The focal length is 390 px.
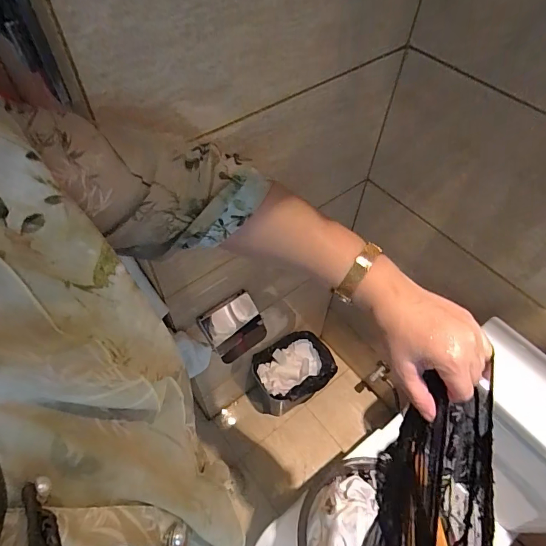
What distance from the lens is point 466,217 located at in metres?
0.791

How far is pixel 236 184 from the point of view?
360 millimetres

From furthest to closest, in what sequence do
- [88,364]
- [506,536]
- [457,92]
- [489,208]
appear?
[506,536], [489,208], [457,92], [88,364]

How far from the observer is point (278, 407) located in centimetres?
143.3

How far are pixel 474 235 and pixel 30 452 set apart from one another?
81.2 centimetres

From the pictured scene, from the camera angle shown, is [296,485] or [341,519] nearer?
[341,519]

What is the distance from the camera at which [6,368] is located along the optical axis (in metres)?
0.174

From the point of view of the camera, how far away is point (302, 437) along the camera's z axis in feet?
4.556

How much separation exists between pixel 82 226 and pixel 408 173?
760 millimetres

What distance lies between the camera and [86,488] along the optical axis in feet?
0.623

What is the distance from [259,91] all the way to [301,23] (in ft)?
0.313

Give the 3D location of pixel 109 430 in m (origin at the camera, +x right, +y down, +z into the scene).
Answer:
(-0.092, 0.089, 0.219)

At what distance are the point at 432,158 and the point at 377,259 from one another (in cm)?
52.8

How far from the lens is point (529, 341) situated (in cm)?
75.6

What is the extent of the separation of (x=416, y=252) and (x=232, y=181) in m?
0.652

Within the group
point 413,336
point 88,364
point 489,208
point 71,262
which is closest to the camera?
point 88,364

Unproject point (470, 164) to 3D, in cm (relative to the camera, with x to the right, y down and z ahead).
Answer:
(37.0, -20.3, 74.5)

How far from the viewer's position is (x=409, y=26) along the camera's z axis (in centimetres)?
63.0

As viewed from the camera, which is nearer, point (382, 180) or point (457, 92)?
point (457, 92)

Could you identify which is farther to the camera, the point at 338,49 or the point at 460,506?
the point at 338,49

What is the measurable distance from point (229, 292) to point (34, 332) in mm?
642

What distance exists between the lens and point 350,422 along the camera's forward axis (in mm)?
1414

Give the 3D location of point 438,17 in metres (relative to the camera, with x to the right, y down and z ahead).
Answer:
(0.265, -0.410, 0.636)
